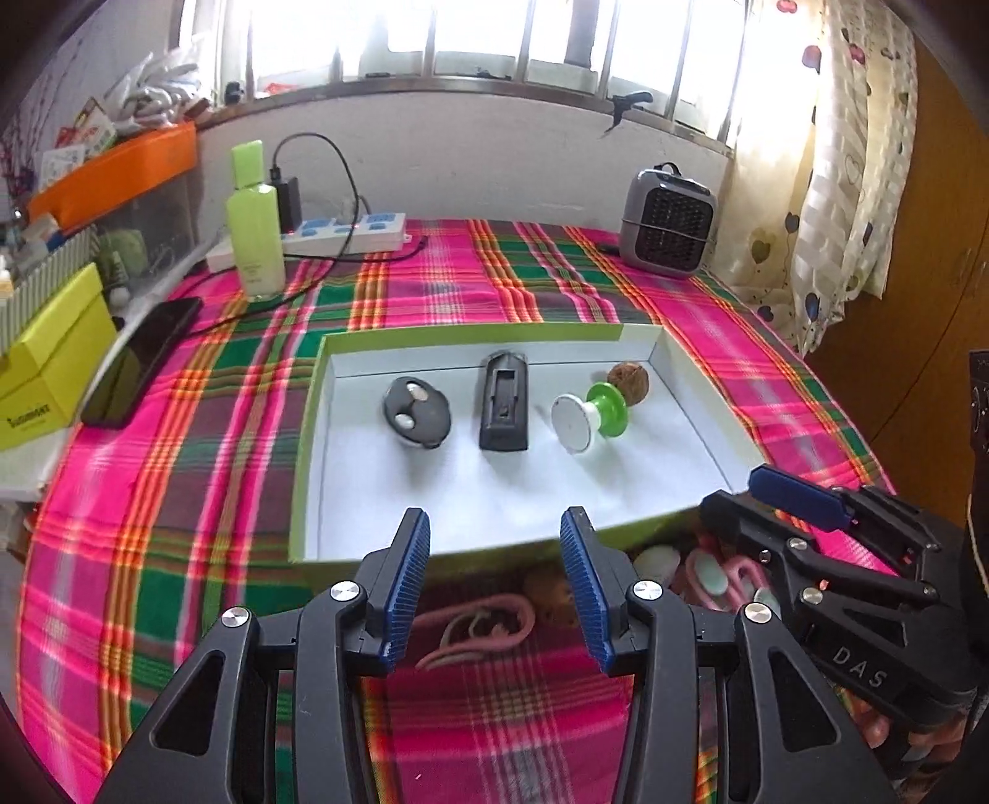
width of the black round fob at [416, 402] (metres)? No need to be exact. 0.04 metres, roughly.
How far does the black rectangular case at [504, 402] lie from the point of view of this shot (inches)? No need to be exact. Around 8 inches.
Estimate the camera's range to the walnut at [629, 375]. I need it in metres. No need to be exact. It's 0.23 metres away.
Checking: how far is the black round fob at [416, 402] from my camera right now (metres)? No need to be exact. Estimated at 0.20 metres.
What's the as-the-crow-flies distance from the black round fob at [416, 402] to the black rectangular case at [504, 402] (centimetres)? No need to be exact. About 5 centimetres, straight-line.
